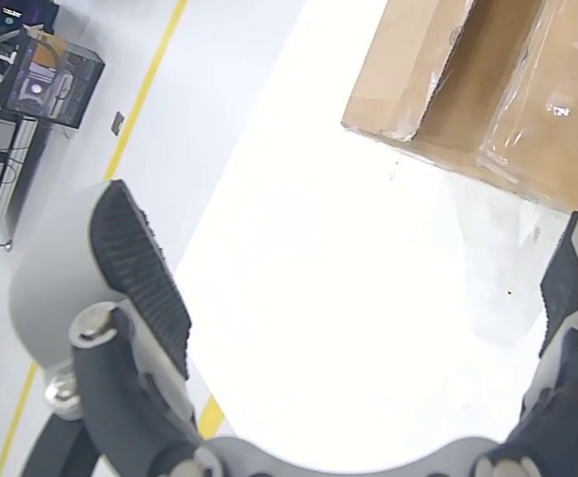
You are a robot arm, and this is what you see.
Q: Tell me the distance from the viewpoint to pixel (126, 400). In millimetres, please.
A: 78
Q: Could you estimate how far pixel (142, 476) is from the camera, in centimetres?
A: 7.1
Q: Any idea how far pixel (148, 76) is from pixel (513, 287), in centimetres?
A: 226.6
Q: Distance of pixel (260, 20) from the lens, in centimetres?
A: 165.4
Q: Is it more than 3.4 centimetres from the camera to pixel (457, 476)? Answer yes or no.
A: yes
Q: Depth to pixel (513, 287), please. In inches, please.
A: 14.3
